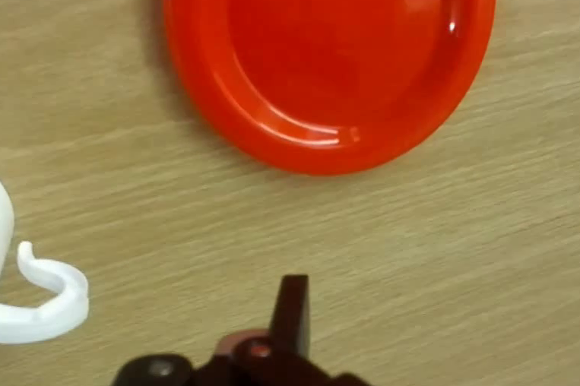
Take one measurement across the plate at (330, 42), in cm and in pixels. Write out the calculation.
Real size ~ 13.2 cm
Edges: (172, 64), (480, 64)
Apparent size = 480 - 172 = 308 px
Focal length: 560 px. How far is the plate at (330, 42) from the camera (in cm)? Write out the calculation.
Depth = focal length * real size / apparent size = 560 * 13.2 / 308 = 24.0 cm
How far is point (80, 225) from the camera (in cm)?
23.7
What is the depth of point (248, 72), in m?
0.227
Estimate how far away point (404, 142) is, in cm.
25.5
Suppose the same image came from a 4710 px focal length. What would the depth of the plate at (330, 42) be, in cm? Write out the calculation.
Depth = focal length * real size / apparent size = 4710 * 13.2 / 308 = 201.9 cm
